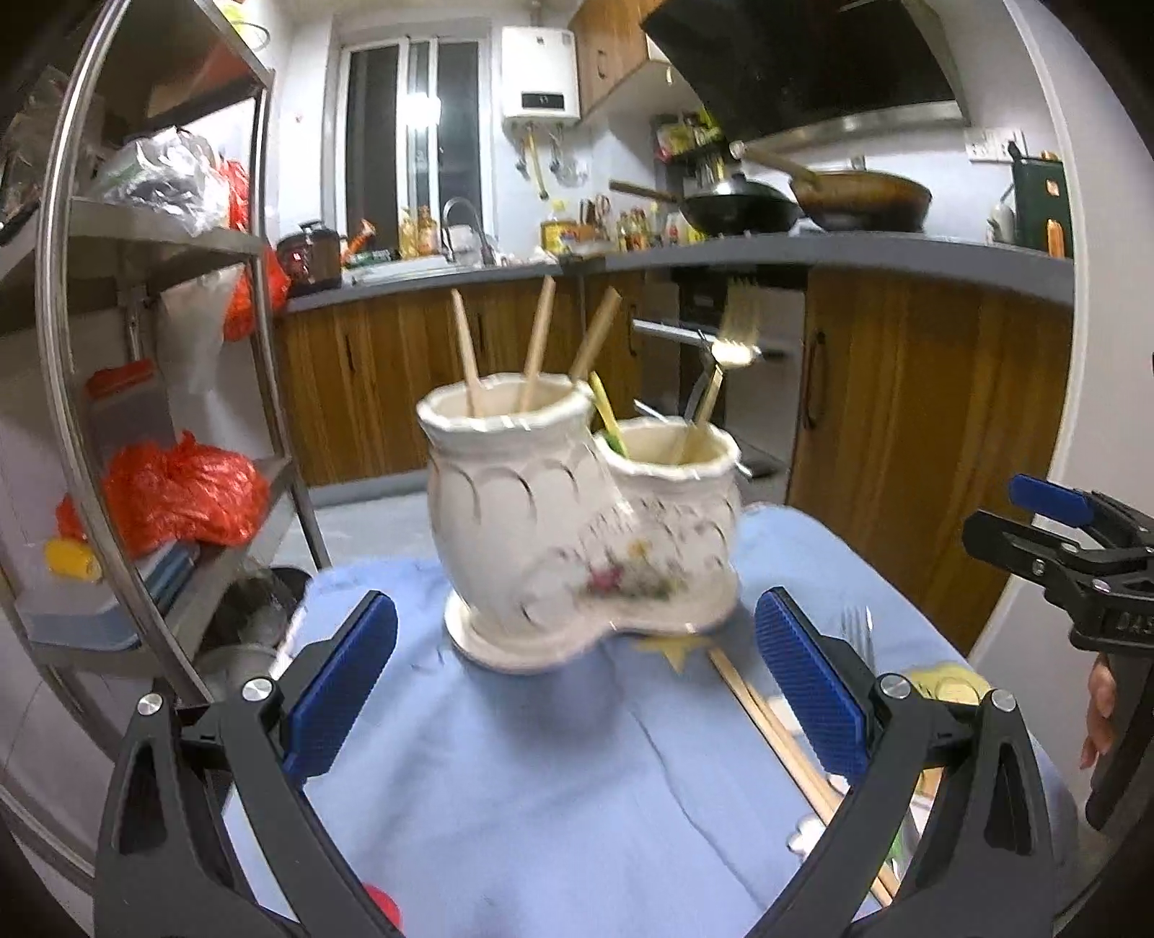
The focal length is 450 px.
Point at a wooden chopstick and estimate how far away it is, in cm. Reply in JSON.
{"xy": [823, 799], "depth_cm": 13.9}
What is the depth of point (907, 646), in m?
0.213
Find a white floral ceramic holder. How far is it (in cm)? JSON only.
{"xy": [562, 542], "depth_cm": 19.7}
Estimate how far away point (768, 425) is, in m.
0.706
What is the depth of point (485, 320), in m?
1.435
